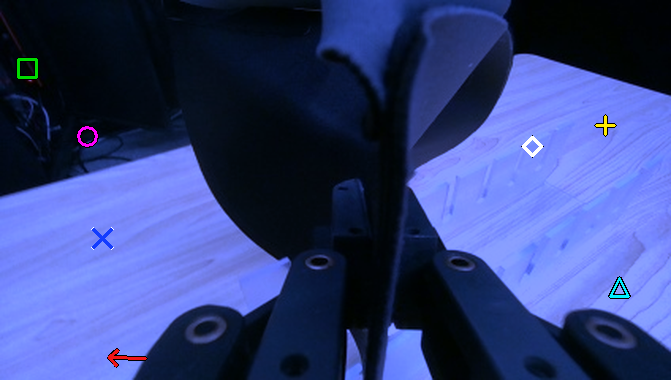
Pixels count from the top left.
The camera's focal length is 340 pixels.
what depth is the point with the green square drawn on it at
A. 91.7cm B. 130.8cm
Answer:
B.
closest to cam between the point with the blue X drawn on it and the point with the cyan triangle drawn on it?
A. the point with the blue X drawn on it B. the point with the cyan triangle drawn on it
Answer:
B.
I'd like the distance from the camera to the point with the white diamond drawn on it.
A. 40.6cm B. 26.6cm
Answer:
B.
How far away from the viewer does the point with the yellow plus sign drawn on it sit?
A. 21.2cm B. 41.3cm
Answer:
B.
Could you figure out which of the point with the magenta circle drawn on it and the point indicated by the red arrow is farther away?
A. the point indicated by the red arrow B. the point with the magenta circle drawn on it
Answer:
B.
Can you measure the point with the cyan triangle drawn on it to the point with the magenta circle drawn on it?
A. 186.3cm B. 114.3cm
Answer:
A.
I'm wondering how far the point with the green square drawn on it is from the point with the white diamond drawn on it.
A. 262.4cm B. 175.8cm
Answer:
B.
